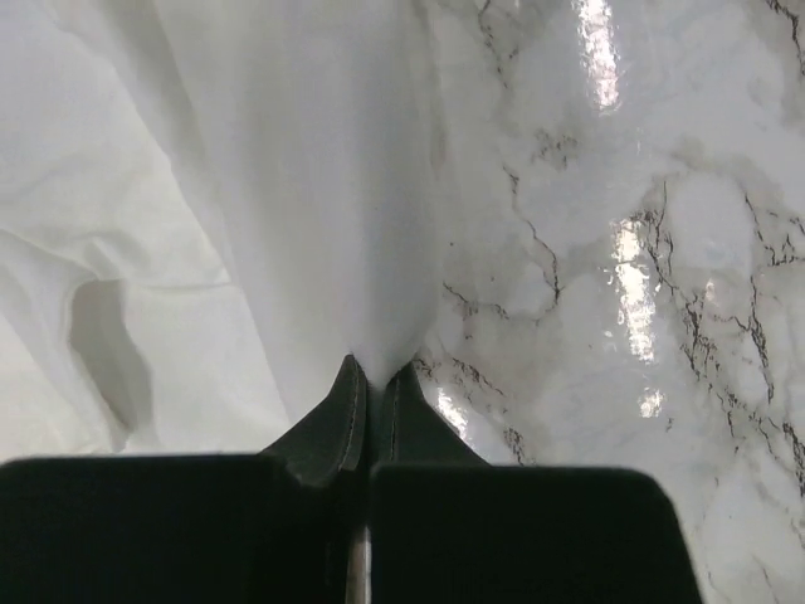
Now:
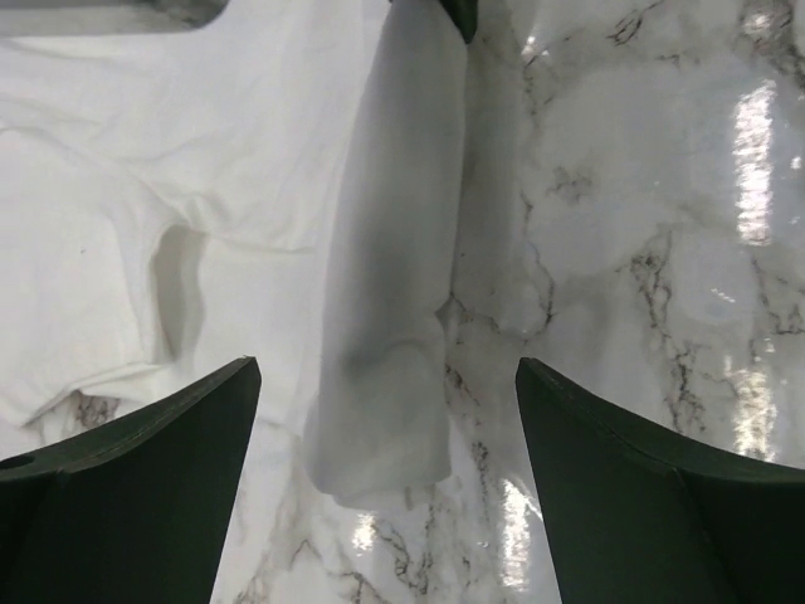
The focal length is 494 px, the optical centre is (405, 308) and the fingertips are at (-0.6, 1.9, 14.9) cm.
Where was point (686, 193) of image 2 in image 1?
[674, 139]
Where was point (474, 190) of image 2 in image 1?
[450, 170]
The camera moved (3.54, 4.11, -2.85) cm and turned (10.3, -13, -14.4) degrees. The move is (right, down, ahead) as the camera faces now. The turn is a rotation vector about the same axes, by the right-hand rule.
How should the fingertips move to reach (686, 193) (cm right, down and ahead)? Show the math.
Match in image 1: (674, 139)
Lens distortion: small
Corrected for the turn = (674, 139) rotated by (-10.3, 13, 14.4) degrees = (858, 308)
Parallax in x = 858 - 686 = 172 px
Pixels from centre = 858 - 405 = 453 px
Depth = (focal length · move right - pixels from centre · move ahead) / parallax = (494 · 3.54 - 453 · (-2.85)) / 172 = (1748.76 - (-1291.05)) / 172 = 3039.81 / 172 = 17.7 cm
Right of the camera ≈ 10.2 cm
Down from the camera ≈ -4.2 cm
From the fingertips = (right, down, depth) - fingertips = (10.2, -4.2, 17.7) - (-0.6, 1.9, 14.9) = (10.8, -6.1, 2.8) cm
Between the fingers? no
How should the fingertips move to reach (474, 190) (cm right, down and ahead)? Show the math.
Match in image 1: (450, 170)
Lens distortion: small
Corrected for the turn = (450, 170) rotated by (-10.3, 13, 14.4) degrees = (586, 287)
Parallax in x = 586 - 474 = 112 px
Pixels from centre = 586 - 405 = 181 px
Depth = (focal length · move right - pixels from centre · move ahead) / parallax = (494 · 3.54 - 181 · (-2.85)) / 112 = (1748.76 - (-515.85)) / 112 = 2264.61 / 112 = 20.2 cm
Right of the camera = (x - centre x) · depth / focal length = (474 - 405) · 20.2 / 494 = 2.8 cm
Down from the camera = (y - centre y) · depth / focal length = (190 - 308) · 20.2 / 494 = -4.8 cm
From the fingertips = (right, down, depth) - fingertips = (2.8, -4.8, 20.2) - (-0.6, 1.9, 14.9) = (3.4, -6.7, 5.3) cm
Between the fingers? no
